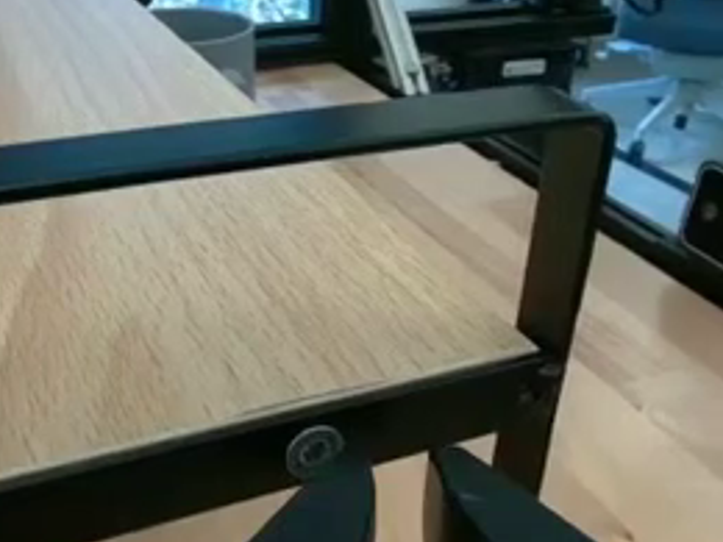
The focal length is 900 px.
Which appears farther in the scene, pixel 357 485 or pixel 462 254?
pixel 462 254

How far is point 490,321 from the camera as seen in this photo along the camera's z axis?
4.97 inches

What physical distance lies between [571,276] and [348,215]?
0.049 meters

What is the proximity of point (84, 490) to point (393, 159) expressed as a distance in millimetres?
505

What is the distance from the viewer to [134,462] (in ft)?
0.322

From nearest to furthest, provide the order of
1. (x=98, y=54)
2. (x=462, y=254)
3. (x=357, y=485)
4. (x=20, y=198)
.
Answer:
(x=357, y=485) < (x=20, y=198) < (x=98, y=54) < (x=462, y=254)

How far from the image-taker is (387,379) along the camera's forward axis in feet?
0.368

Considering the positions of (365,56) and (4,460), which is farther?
(365,56)

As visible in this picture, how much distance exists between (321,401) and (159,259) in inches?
1.71

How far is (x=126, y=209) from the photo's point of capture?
0.152 m

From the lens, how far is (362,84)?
0.732 m

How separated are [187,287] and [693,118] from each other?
2771 millimetres

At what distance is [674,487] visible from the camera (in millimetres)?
319

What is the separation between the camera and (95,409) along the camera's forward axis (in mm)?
104

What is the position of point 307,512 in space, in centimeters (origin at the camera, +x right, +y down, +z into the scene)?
(-0.5, 2.3, 8.3)

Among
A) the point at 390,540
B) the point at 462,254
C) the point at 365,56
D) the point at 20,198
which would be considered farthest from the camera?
the point at 365,56

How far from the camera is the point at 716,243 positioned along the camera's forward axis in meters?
0.438

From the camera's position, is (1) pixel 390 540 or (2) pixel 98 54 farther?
(1) pixel 390 540

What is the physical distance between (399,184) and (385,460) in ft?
1.460

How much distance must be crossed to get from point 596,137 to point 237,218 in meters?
0.065

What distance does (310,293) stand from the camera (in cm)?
13.0

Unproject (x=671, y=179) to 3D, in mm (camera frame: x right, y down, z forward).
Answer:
(808, -236, 2422)

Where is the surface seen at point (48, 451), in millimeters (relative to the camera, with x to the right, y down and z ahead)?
(-35, 20, 97)
